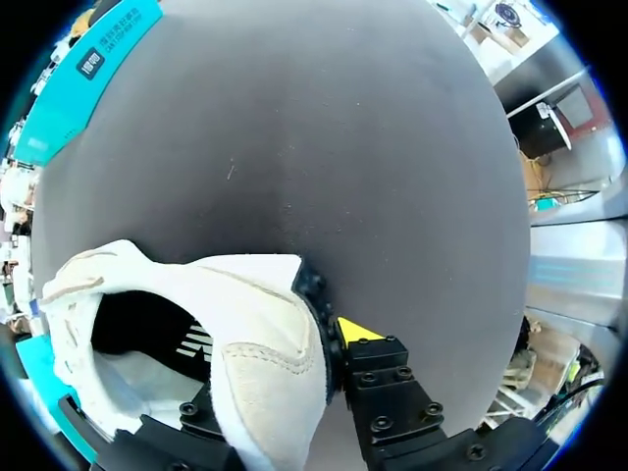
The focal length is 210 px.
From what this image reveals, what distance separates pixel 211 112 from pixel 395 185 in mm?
168

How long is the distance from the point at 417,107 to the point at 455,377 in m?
0.28

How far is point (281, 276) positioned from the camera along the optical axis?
4.14 inches

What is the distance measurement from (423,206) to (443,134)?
0.08 metres

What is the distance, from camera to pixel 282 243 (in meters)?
0.14

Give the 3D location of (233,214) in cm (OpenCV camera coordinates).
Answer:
(-5.6, -1.9, 14.0)

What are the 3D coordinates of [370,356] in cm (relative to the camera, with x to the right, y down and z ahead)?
(2.4, 4.9, 7.5)

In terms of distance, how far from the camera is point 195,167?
0.14 m

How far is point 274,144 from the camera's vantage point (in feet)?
0.47

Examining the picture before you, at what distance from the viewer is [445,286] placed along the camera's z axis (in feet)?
0.48

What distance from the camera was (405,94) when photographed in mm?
150

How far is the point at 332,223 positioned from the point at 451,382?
215 mm

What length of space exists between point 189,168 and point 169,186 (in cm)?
2.4

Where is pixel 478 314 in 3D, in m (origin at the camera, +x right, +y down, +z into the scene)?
(0.167, 0.074, 0.149)

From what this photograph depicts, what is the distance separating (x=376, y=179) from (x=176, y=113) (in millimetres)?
195

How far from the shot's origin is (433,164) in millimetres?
149

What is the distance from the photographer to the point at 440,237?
147 millimetres

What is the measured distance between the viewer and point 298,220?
142 mm
